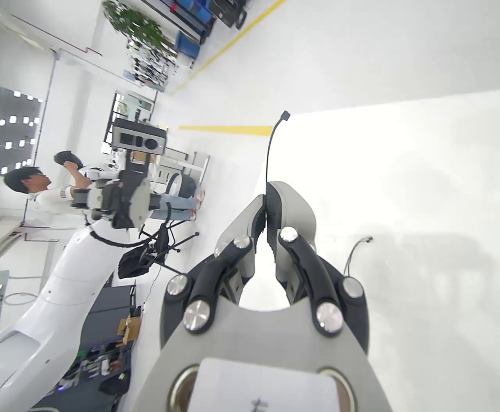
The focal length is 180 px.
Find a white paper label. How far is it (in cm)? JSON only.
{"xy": [226, 385], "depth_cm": 4.6}
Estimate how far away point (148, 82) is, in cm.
568.0
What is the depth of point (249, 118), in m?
2.048
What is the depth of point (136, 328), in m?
3.651
